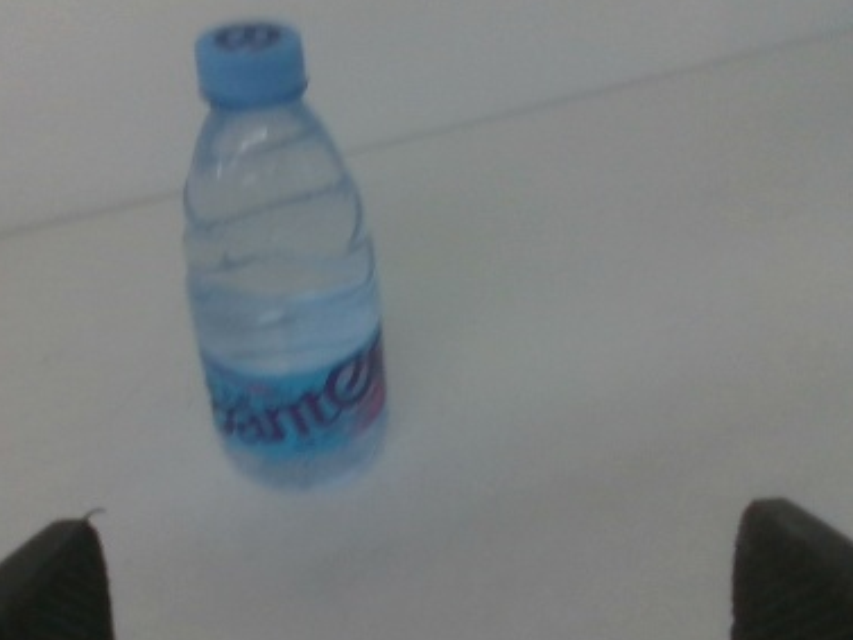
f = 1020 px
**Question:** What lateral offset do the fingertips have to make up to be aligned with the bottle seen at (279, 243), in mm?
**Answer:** left 38

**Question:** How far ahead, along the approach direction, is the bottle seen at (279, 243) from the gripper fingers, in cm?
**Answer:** 21.1

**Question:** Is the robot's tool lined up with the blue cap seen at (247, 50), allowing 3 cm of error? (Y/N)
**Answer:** N

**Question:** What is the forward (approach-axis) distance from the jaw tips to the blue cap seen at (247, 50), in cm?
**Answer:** 20.4

